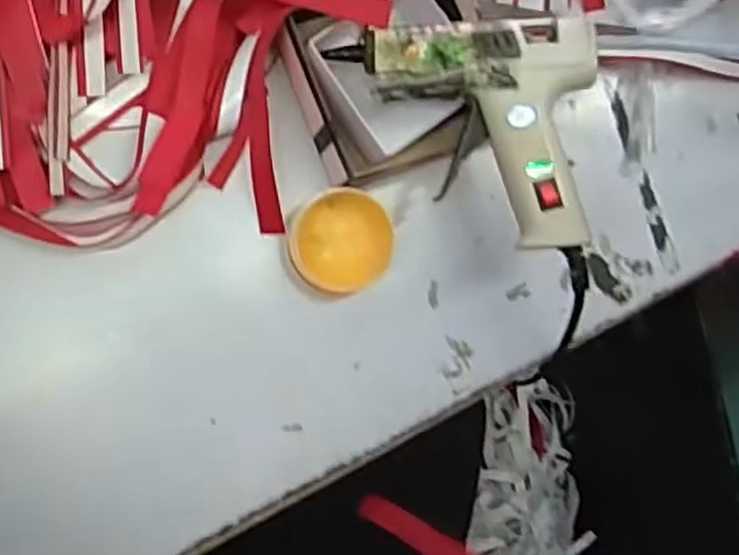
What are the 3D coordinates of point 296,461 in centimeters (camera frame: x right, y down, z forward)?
(-4.1, 9.4, 39.6)

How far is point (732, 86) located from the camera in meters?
0.483

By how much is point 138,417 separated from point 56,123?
158 millimetres

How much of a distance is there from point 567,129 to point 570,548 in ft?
2.251

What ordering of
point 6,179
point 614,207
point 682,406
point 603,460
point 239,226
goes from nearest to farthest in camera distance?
1. point 6,179
2. point 239,226
3. point 614,207
4. point 682,406
5. point 603,460

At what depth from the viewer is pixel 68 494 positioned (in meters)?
0.372

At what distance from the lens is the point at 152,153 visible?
373mm

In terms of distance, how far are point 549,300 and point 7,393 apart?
0.295 metres

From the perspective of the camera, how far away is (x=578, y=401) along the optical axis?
38.90 inches

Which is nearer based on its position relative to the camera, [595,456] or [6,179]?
[6,179]

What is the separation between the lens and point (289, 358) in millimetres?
401

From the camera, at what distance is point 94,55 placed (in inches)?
14.50

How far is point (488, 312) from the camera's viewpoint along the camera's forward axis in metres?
0.433

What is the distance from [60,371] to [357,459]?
0.162 meters

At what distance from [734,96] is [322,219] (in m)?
0.270

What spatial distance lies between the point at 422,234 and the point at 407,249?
0.51 inches

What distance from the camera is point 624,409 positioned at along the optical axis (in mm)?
915

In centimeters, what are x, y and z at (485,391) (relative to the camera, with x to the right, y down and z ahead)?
(5.9, 6.0, 42.9)

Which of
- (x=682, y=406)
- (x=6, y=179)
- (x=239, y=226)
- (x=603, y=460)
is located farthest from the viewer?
(x=603, y=460)

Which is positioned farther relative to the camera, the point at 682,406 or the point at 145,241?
the point at 682,406

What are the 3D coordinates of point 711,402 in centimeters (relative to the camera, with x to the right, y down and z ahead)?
(32.4, 11.6, 81.1)

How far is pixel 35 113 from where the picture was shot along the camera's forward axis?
35.1cm

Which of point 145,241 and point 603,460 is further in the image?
point 603,460
